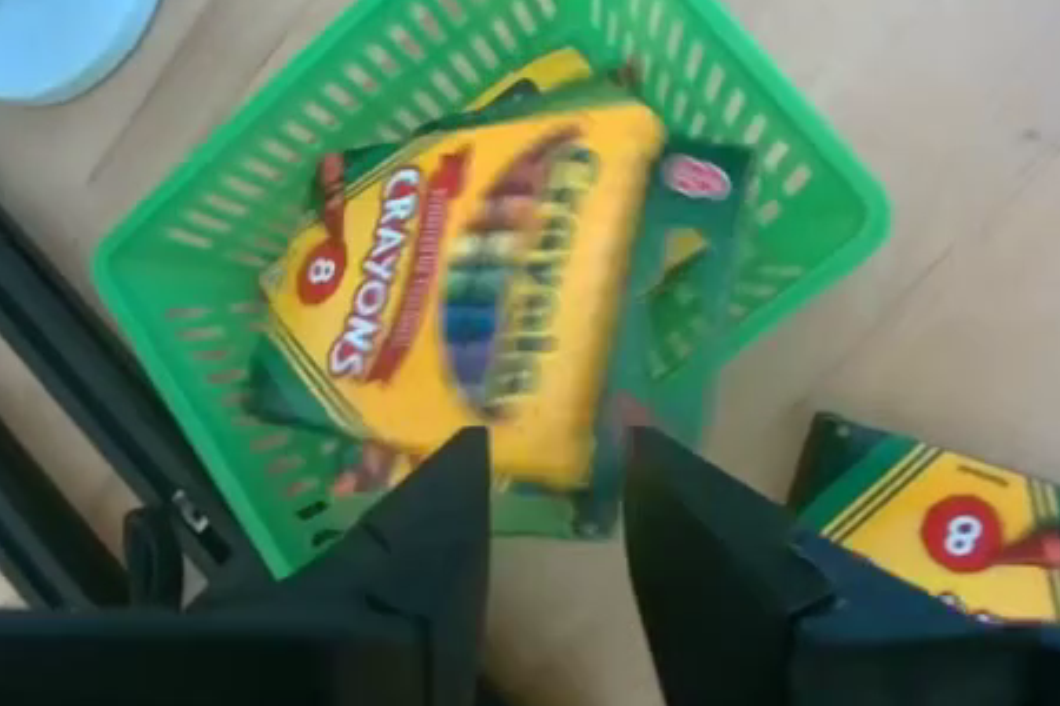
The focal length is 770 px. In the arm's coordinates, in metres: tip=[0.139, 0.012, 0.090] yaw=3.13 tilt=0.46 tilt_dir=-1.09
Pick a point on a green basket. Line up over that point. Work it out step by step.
Green basket: pixel (229, 252)
Where the gripper would land: (578, 442)
Offset right in the picture ≈ -0.107 m
Offset up in the picture ≈ 0.047 m
Picture right, in the arm's axes = (cos(yaw), sin(yaw)) = (cos(3.13), sin(3.13)) = (-1.000, 0.012)
Picture up, in the arm's axes = (-sin(yaw), cos(yaw)) = (-0.012, -1.000)
Move = offset right * picture right + offset up * picture up = -0.107 * (-1.000, 0.012) + 0.047 * (-0.012, -1.000) = (0.106, -0.048) m
Target = tip + move = (0.139, 0.012) + (0.106, -0.048) = (0.245, -0.036) m
Length of the move = sqrt(0.106^2 + (-0.048)^2) = 0.116 m
Lined up to begin with (within 0.02 m)? 0.116 >= 0.02, so no
